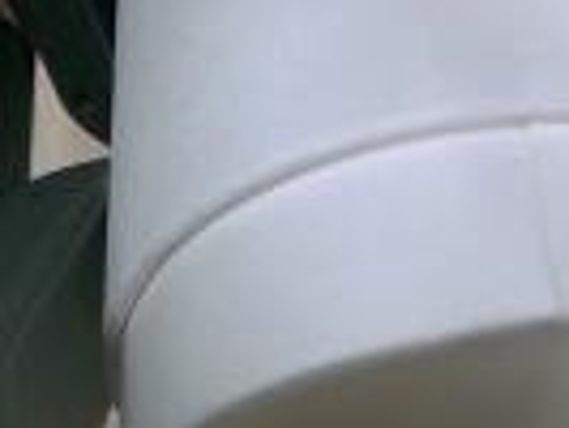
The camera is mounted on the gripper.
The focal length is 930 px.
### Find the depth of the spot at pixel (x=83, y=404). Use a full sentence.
The spot at pixel (x=83, y=404) is at a depth of 8.1 cm.

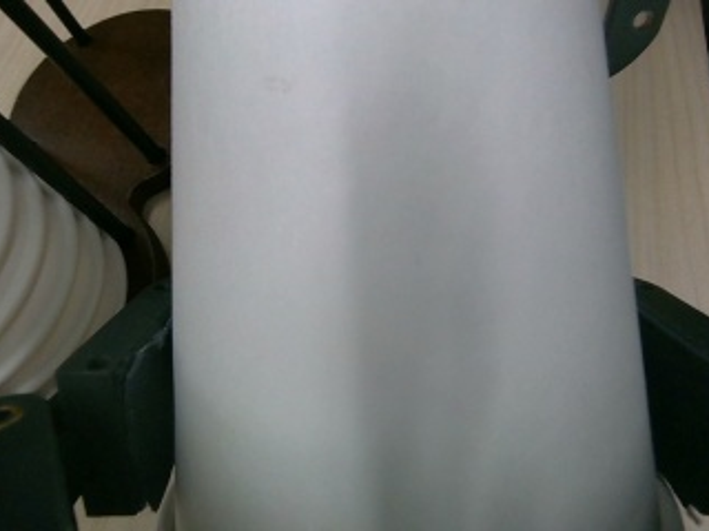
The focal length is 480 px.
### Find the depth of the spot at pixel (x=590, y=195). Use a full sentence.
The spot at pixel (x=590, y=195) is at a depth of 6.2 cm.

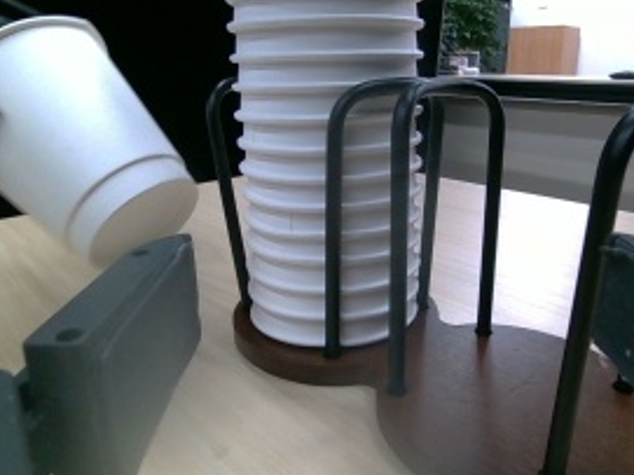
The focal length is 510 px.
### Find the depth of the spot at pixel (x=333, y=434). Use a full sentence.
The spot at pixel (x=333, y=434) is at a depth of 19.8 cm.

